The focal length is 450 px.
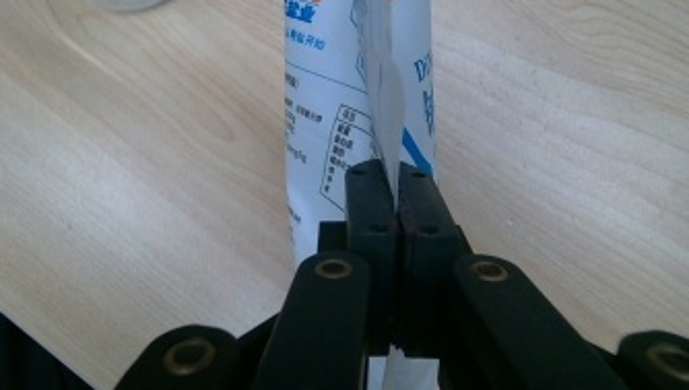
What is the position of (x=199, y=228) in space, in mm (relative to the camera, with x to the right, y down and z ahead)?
(-70, 16, 218)

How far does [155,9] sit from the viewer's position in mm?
226

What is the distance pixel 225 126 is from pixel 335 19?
115 millimetres

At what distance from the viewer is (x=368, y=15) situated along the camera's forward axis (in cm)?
10.1

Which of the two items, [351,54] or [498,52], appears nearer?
[351,54]

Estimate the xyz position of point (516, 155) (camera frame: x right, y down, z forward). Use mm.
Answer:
(83, -19, 215)

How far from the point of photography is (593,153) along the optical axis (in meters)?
0.214

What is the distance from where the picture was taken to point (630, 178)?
0.212 meters

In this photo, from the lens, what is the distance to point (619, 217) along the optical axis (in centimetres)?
21.1

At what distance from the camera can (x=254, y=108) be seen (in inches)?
8.69

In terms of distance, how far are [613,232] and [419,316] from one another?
17.2 cm

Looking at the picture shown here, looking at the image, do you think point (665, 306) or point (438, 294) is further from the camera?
point (665, 306)

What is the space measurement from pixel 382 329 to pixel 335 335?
2.7cm

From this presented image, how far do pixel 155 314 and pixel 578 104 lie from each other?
228mm

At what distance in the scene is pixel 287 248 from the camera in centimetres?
21.6

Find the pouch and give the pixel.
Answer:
(355, 69)

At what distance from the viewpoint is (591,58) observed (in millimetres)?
217

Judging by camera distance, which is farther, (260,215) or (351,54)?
(260,215)
